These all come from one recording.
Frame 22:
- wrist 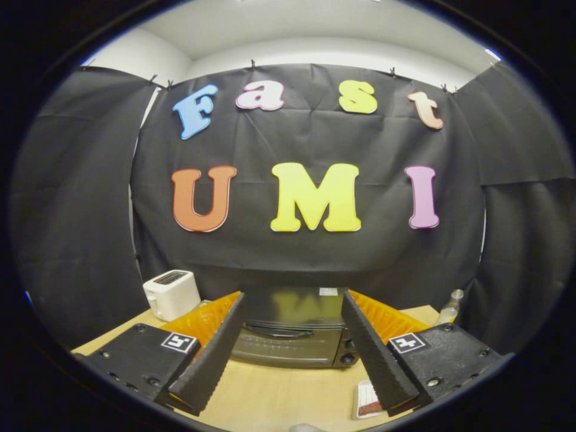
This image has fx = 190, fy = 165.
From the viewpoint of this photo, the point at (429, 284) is 63.4 centimetres away.
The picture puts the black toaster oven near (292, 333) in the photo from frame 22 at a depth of 30.3 centimetres.
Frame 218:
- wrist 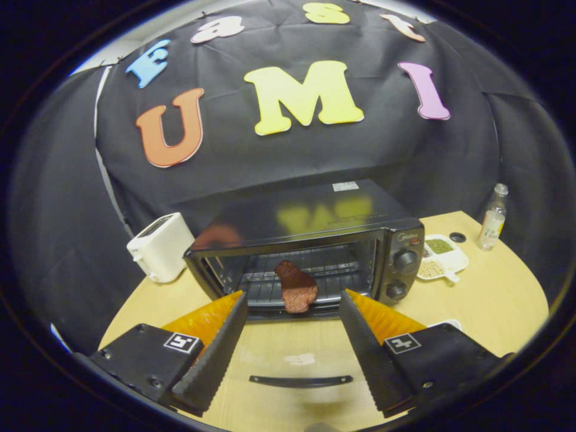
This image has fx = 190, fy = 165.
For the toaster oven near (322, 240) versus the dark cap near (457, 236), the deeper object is the dark cap.
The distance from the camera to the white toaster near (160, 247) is 43.3 centimetres.
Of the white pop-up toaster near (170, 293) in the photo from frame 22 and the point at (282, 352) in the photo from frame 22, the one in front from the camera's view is the point at (282, 352) in the photo from frame 22.
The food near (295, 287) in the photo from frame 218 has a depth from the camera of 28.9 centimetres.
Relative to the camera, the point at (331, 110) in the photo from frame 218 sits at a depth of 50.7 centimetres.
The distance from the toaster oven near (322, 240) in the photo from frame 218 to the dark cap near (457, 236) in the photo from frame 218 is 44.9 centimetres.
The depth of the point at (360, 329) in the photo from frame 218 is 8.6 centimetres.
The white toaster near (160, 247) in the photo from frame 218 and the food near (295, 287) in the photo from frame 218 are 38.9 centimetres apart.
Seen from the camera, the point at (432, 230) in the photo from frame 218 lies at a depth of 43.2 centimetres.
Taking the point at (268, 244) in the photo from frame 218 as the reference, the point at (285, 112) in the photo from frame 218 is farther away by 30.3 centimetres.
